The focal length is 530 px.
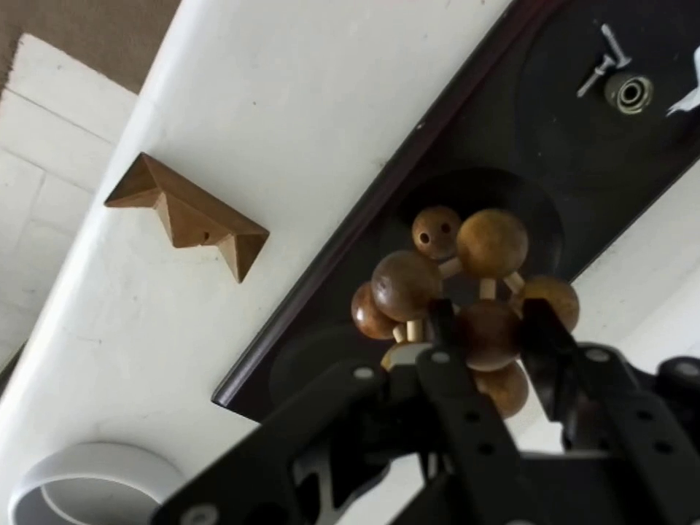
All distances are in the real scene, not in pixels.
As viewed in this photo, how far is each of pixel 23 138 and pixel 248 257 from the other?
1.449 meters

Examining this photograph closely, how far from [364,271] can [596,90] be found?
0.129m

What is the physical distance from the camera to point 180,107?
0.742 ft

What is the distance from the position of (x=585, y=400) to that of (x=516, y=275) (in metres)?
0.077

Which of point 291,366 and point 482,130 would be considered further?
point 291,366

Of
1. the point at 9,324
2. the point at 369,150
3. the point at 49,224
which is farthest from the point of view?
the point at 9,324

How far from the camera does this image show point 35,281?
5.372 ft

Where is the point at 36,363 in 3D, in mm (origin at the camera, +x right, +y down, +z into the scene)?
(-160, 52, 289)

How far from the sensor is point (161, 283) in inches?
10.43

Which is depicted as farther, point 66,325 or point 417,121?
point 66,325

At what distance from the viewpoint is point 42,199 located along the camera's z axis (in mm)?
1510

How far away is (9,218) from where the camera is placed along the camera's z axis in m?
1.531

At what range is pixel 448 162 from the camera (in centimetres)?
22.9

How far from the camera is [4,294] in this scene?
1.657 m

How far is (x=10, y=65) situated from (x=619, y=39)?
1.493m

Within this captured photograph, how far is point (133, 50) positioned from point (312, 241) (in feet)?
4.167

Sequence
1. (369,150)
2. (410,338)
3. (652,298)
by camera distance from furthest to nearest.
(652,298) > (369,150) > (410,338)

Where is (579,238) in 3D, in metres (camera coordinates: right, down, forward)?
(0.109, -0.012, 0.247)

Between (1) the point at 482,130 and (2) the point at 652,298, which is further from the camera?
(2) the point at 652,298

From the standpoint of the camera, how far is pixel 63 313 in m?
0.274

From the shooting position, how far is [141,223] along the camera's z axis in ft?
0.819

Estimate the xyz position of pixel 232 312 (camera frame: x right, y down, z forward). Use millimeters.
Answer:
(-58, 25, 274)

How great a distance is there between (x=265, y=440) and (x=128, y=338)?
0.672 ft
